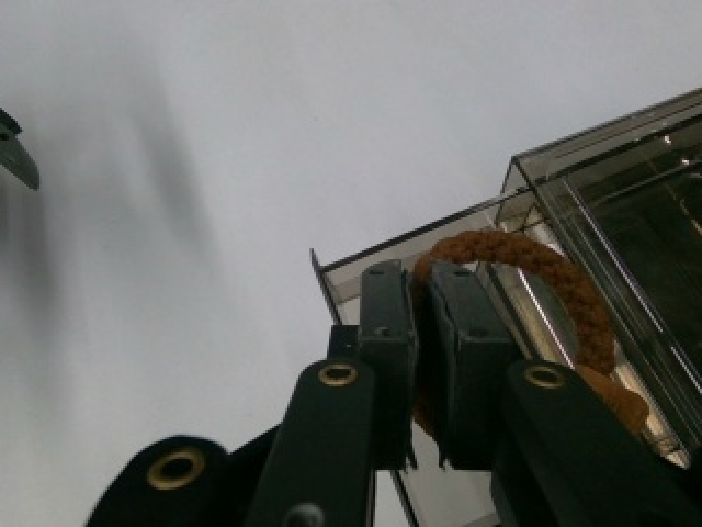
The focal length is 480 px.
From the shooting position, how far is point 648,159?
14.1 centimetres

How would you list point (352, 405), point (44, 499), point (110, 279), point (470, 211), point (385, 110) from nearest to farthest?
point (352, 405), point (470, 211), point (44, 499), point (110, 279), point (385, 110)

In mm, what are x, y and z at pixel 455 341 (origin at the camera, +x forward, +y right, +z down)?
(73, 16, 12)

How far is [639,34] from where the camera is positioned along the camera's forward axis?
273 millimetres

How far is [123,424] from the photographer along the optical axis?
221mm

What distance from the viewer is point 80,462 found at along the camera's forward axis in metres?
0.216

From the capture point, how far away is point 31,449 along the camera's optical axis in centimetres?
22.1

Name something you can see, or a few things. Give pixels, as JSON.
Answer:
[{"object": "pulled-out drawer", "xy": [354, 271]}, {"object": "brown braided ring", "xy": [551, 273]}]

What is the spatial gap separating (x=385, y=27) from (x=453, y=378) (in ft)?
0.920

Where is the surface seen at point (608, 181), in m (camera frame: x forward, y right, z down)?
(0.144, 0.079, -0.025)

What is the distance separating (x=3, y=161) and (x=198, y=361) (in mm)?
113

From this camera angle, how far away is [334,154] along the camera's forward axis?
0.265 metres

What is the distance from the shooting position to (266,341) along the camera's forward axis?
0.228m

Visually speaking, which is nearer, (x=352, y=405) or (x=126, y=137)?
(x=352, y=405)

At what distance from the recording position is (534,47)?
278 mm

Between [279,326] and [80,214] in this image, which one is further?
[80,214]

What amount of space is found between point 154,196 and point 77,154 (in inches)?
2.47

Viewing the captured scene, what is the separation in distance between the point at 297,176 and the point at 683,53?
0.230m
